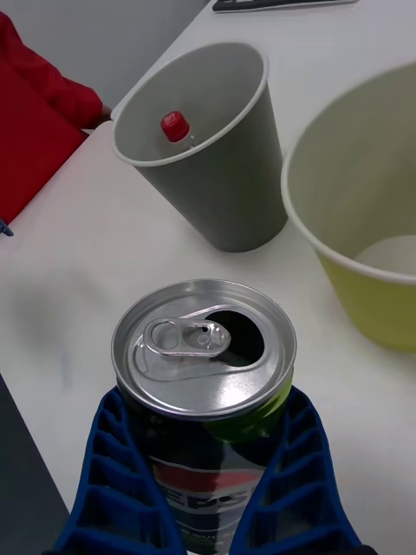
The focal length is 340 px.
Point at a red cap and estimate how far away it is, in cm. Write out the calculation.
Position in the image: (174, 126)
Edge pixels: (167, 114), (182, 139)
Size in pixels = √((182 - 167)² + (139 - 114)²) = 29 px
True size ≈ 3.6 cm
Distance = focal length · true size / size in pixels = 340 · 3.6 / 29 = 42.2 cm
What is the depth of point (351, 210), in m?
0.39
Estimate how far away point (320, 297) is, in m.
0.45
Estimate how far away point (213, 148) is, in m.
0.35
